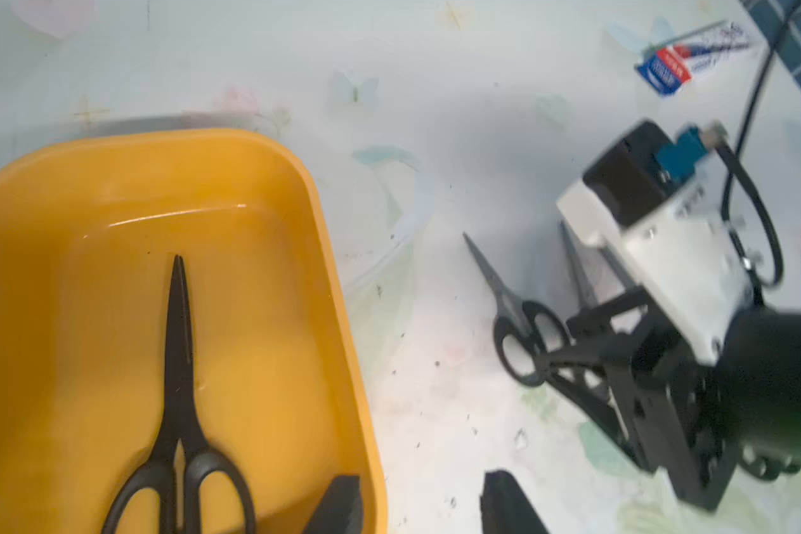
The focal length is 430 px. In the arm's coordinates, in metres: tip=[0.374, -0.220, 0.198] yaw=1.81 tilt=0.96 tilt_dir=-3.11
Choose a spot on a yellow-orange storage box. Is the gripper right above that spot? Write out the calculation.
Yellow-orange storage box: pixel (24, 290)
Spot straight below the gripper: (334, 464)
Offset right in the picture ≈ -0.174 m
Offset up in the picture ≈ 0.080 m
Picture right, in the arm's axes = (cos(yaw), sin(yaw)) = (cos(1.81), sin(1.81)) = (-0.237, 0.972)
Picture up, in the arm's axes = (-sin(yaw), cos(yaw)) = (-0.972, -0.237)
Move = offset right * picture right + offset up * picture up = -0.174 * (-0.237, 0.972) + 0.080 * (-0.972, -0.237) = (-0.037, -0.188) m
New position = tip + move = (0.374, -0.220) + (-0.037, -0.188) = (0.337, -0.408) m
Length of the move = sqrt((-0.037)^2 + (-0.188)^2) = 0.192 m
Lined up (within 0.02 m)? 0.192 >= 0.02, so no
